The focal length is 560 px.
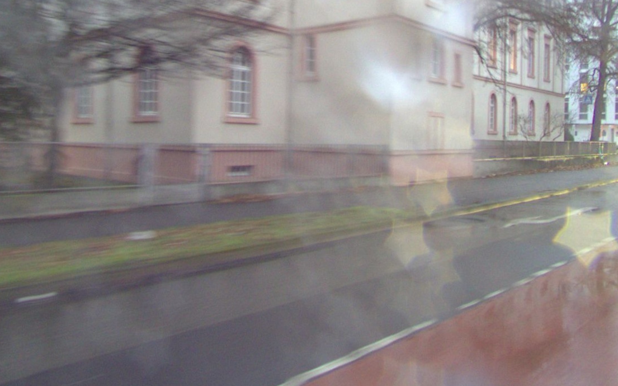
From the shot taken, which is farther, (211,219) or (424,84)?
(424,84)

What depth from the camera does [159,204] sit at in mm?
10650

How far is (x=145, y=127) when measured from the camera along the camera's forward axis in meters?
16.6

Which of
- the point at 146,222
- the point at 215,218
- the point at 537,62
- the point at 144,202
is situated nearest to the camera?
the point at 146,222

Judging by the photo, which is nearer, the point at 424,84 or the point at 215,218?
the point at 215,218

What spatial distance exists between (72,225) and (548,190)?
47.2ft

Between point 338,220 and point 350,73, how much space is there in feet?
27.9

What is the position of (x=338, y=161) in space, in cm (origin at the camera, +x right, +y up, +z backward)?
(88, 95, -1768)

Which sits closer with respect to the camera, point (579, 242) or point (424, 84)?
point (579, 242)

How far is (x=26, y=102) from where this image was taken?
12.8m

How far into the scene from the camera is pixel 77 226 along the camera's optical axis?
8138 mm

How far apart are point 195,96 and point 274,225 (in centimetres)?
756

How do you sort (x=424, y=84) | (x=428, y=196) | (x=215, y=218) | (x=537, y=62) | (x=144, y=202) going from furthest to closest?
1. (x=537, y=62)
2. (x=424, y=84)
3. (x=428, y=196)
4. (x=144, y=202)
5. (x=215, y=218)

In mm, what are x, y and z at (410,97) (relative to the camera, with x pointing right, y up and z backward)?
(2969, 2773, -17124)

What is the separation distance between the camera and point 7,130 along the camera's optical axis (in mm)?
13505

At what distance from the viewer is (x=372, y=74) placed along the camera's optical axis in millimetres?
16774

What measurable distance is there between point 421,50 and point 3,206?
43.2 ft

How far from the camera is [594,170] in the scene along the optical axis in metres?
28.2

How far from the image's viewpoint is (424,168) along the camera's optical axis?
59.2ft

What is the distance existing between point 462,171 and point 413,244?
411cm

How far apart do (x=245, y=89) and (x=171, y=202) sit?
7.18 meters

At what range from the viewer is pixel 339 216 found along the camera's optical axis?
10.1m

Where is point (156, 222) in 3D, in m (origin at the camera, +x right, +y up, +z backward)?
(-2.46, -0.48, -8.78)
